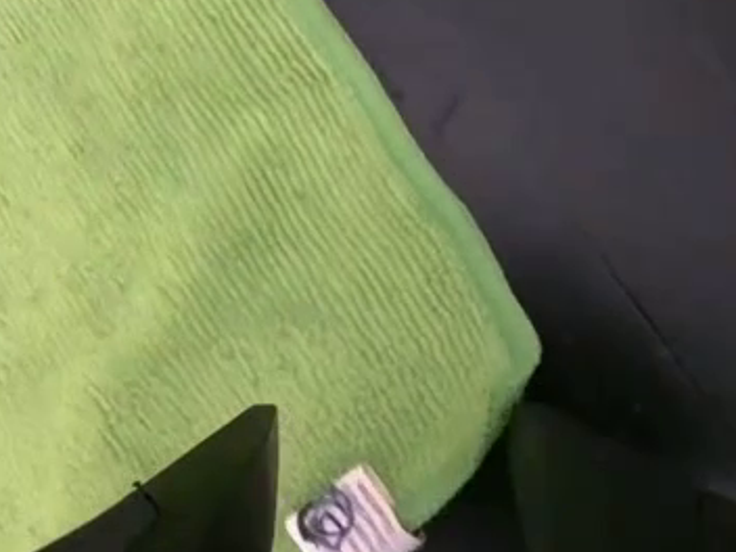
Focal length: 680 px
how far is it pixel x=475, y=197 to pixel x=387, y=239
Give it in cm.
1.8 cm
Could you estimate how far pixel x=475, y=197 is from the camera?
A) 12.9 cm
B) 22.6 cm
A) 12.9 cm
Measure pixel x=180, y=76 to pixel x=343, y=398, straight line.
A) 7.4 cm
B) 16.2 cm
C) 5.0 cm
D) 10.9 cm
A) 7.4 cm
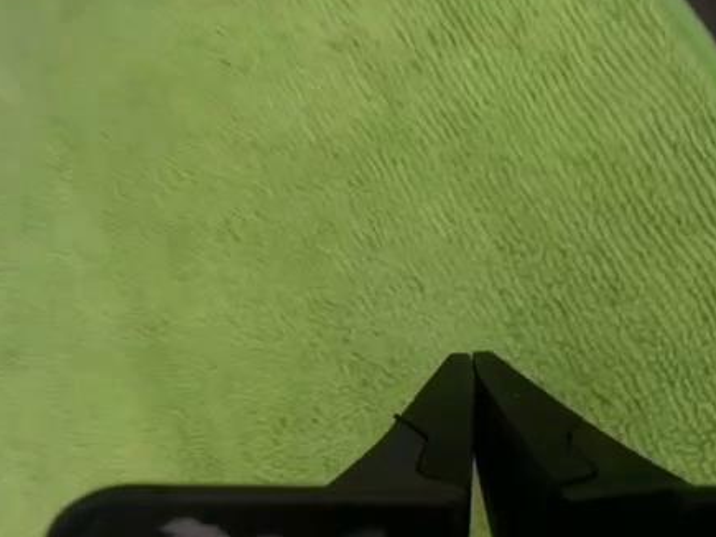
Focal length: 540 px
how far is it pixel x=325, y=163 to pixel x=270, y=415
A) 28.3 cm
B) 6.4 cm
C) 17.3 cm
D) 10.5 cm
B) 6.4 cm
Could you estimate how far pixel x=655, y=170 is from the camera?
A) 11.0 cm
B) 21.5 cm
A) 11.0 cm
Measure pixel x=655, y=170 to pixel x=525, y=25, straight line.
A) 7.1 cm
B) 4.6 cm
B) 4.6 cm
